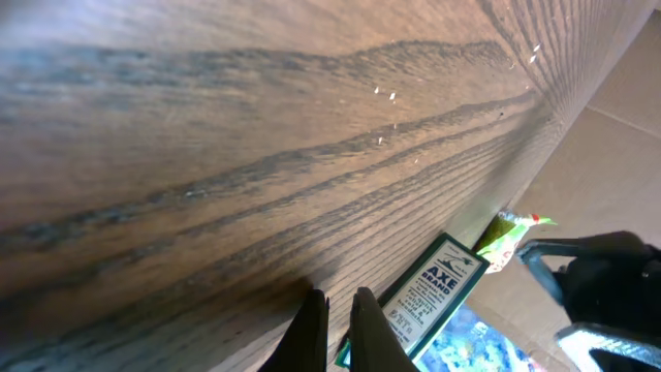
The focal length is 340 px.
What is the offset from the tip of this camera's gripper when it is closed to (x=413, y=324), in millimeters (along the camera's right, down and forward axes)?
(43, 36, 75)

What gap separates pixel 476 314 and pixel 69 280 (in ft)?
3.560

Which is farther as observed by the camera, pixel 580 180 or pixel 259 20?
pixel 580 180

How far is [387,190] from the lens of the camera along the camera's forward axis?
9.4 centimetres

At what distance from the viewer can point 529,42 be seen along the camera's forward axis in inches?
4.64

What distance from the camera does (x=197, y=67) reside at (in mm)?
34

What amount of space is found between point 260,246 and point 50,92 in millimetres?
40

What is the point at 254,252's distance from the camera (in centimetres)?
6.0

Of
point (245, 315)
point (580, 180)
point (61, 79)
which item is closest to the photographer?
point (61, 79)

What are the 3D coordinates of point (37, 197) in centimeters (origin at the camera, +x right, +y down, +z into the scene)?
(-2.6, 0.1, 2.9)

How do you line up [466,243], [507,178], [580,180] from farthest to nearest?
1. [580,180]
2. [466,243]
3. [507,178]

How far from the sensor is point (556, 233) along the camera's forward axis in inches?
32.52

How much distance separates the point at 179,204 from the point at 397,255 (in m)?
0.121

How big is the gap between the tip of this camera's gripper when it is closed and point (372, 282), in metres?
0.051

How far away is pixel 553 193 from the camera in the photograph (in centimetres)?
82.6

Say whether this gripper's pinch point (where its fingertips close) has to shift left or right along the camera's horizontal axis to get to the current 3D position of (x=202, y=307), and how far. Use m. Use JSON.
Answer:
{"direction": "left", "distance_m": 0.021}

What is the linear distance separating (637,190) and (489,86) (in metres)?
0.882

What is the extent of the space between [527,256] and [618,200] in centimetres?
75.6

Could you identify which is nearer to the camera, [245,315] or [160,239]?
[160,239]

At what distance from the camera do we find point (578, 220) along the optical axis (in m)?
0.798

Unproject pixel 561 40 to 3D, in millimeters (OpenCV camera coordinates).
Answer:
(109, -69, 157)

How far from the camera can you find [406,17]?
55 mm

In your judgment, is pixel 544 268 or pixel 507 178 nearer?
pixel 544 268

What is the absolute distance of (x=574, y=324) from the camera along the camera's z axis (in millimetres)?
165

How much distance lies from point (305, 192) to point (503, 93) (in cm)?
10.6

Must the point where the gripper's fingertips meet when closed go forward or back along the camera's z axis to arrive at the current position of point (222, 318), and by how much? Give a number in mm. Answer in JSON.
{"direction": "back", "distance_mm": 30}

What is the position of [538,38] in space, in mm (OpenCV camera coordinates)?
(77, -55, 124)
